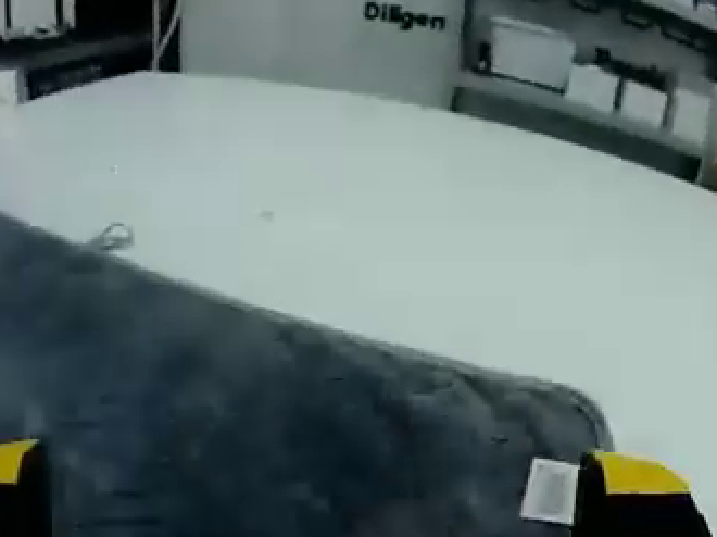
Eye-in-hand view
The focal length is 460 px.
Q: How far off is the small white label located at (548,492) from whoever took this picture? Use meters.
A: It's roughly 0.187 meters from the lens.
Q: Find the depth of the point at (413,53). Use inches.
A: 92.1 inches from the camera.
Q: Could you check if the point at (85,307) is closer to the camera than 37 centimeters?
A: yes
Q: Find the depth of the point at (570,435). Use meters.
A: I'd say 0.217 meters.
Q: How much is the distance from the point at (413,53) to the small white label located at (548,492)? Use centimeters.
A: roughly 251.5 centimeters
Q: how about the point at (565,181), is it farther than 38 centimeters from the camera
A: yes
